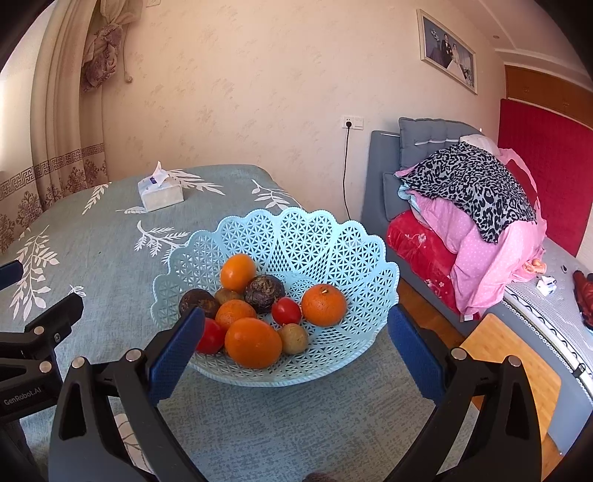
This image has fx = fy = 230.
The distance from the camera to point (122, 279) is 23.7 centimetres.
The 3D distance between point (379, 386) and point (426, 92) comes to 210.1 centimetres.
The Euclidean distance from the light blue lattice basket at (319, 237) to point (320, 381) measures 16.3 centimetres.
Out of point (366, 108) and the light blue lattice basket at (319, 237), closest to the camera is the light blue lattice basket at (319, 237).
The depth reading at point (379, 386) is 13.3 centimetres.
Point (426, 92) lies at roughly 135.2 centimetres from the camera.
